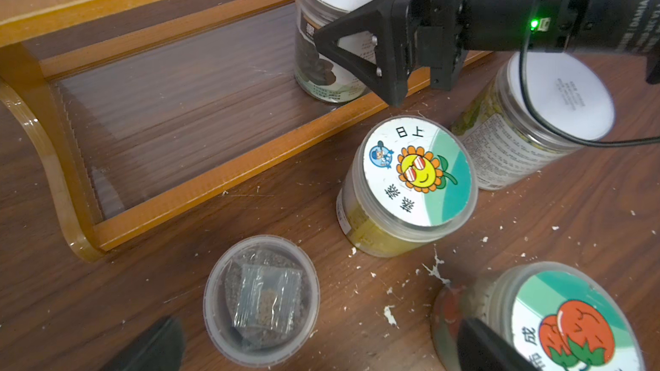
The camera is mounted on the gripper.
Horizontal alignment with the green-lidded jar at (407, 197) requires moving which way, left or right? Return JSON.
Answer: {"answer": "right"}
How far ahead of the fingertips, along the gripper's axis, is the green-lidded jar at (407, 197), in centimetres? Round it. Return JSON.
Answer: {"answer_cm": 9}
